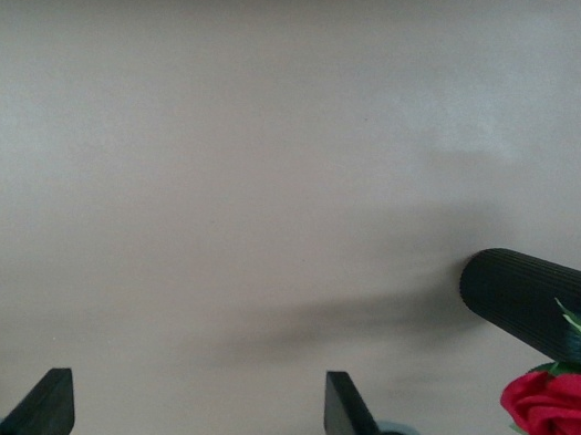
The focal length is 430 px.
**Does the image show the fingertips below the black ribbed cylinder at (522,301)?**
Yes.

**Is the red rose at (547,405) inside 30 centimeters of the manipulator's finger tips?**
yes

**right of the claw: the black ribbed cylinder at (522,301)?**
yes

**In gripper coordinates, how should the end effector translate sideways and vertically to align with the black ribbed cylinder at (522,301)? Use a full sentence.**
The sideways and vertical offset from the gripper's axis to the black ribbed cylinder at (522,301) is 32.2 centimeters right and 5.5 centimeters down.

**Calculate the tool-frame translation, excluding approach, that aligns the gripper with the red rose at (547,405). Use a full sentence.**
Aligning the claw with the red rose at (547,405) in the gripper frame takes 18.8 centimeters right and 5.0 centimeters down.

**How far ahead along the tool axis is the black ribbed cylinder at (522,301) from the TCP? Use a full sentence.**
Measured along the approach axis, the fingertips are short of the black ribbed cylinder at (522,301) by 27.8 centimeters.

